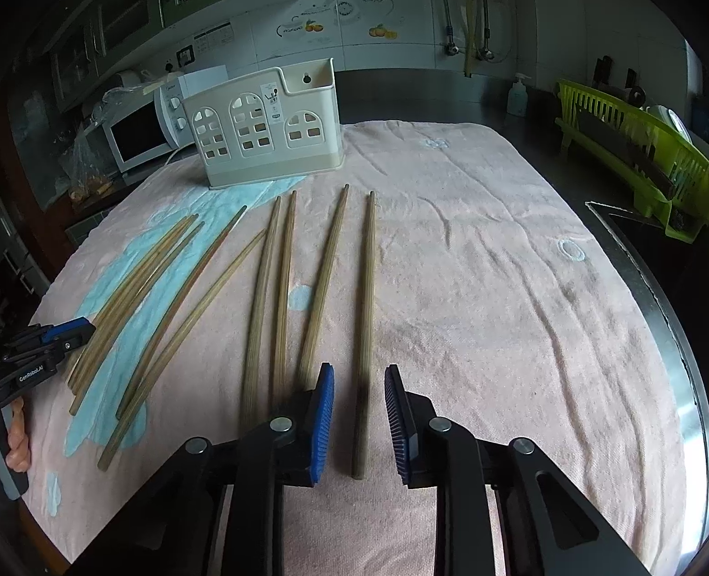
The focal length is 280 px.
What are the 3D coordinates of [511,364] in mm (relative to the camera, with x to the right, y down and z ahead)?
(87, 41, 133)

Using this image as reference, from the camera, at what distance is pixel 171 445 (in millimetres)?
117

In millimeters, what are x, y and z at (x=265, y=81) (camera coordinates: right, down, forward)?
(-97, -228, 235)

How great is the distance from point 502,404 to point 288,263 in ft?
0.545

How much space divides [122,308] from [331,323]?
211 millimetres

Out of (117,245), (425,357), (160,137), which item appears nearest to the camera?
(425,357)

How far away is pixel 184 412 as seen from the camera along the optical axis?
0.432 feet

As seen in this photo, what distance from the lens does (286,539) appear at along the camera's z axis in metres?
0.084

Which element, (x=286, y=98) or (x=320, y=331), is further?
(x=286, y=98)

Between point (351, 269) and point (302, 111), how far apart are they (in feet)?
0.679

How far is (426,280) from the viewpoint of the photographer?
18.2 centimetres

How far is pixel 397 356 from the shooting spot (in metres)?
0.146

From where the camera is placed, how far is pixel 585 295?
158 mm

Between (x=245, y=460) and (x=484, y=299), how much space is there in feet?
0.526

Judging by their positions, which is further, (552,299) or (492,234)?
(492,234)

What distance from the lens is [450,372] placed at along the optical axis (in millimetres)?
136

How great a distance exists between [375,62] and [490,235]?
38.16 inches

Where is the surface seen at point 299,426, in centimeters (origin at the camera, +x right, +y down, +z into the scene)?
(-1.6, 4.1, 7.5)

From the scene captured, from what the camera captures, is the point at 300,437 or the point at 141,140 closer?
the point at 300,437

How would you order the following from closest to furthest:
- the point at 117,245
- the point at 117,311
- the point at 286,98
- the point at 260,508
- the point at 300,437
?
the point at 260,508 → the point at 300,437 → the point at 117,311 → the point at 286,98 → the point at 117,245

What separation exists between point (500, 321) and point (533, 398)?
5.2 centimetres

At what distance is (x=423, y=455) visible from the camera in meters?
0.066

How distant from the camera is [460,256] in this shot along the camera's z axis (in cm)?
19.5
